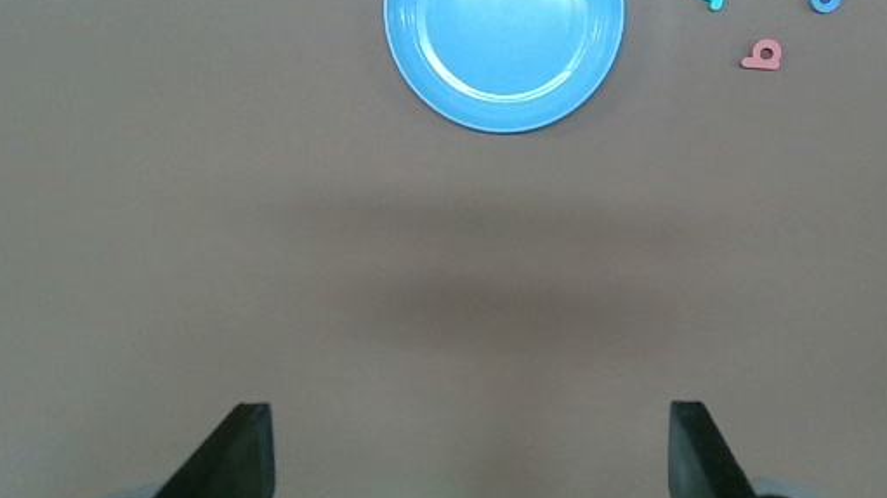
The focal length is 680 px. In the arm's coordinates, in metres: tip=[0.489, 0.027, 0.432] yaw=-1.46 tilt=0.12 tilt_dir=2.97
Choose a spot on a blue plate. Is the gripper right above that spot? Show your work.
Blue plate: at (505, 13)
Going straight down, the gripper lands at: (520, 133)
Gap right in the picture ~ -0.010 m
Gap up in the picture ~ 0.101 m
Picture right, in the arm's axes = (cos(yaw), sin(yaw)) = (cos(-1.46), sin(-1.46)) = (0.111, -0.994)
Picture up, in the arm's axes = (-sin(yaw), cos(yaw)) = (0.994, 0.111)
Move = gap right * picture right + gap up * picture up = -0.010 * (0.111, -0.994) + 0.101 * (0.994, 0.111) = (0.099, 0.021) m
Goal = tip + move = (0.489, 0.027) + (0.099, 0.021) = (0.588, 0.048) m
Length of the move = sqrt(0.099**2 + 0.021**2) = 0.101 m
Lined up (within 0.02 m)? 0.101 >= 0.02, so no
